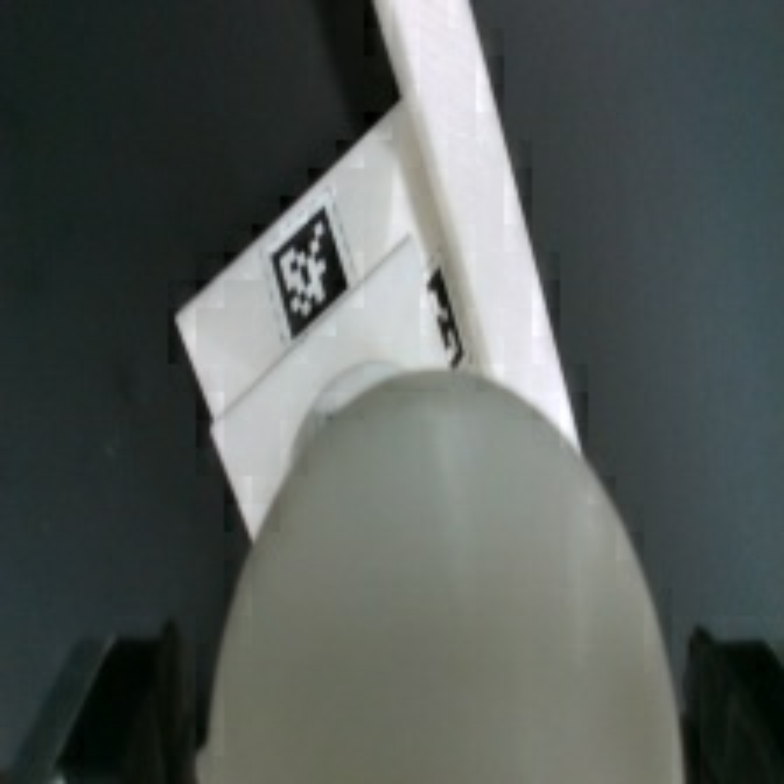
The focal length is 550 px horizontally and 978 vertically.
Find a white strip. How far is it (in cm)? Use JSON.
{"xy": [435, 47], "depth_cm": 16.3}
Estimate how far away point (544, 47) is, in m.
0.199
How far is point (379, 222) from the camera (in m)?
0.180
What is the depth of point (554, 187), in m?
0.206
